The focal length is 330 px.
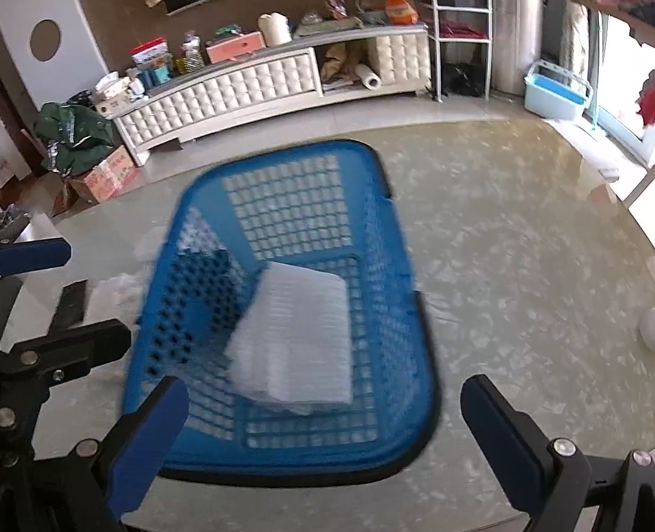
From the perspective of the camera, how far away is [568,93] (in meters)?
1.10

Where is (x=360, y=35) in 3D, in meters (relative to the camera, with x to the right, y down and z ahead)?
(0.148, -1.032, 1.185)

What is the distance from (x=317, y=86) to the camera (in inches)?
54.33

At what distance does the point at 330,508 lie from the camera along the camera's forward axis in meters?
0.21

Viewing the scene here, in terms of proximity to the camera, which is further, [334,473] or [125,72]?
[125,72]

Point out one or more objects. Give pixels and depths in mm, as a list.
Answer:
- counter [536, 268]: 311 mm
- folded towel [297, 337]: 249 mm
- low cabinet [244, 92]: 1344 mm

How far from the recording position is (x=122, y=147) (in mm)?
1339

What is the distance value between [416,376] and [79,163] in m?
1.75

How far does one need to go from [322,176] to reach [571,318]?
0.29 m

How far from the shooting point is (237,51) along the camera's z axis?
1.17 m

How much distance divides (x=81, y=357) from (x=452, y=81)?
179.1 cm

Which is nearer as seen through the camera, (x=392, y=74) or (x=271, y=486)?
(x=271, y=486)

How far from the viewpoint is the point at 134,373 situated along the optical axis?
0.16 m

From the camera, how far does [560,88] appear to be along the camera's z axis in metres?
1.11

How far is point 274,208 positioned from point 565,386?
323mm

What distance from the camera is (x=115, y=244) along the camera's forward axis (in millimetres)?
471

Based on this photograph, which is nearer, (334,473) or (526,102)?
(334,473)

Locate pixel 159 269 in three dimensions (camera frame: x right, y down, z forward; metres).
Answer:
(-0.121, 0.001, 0.212)
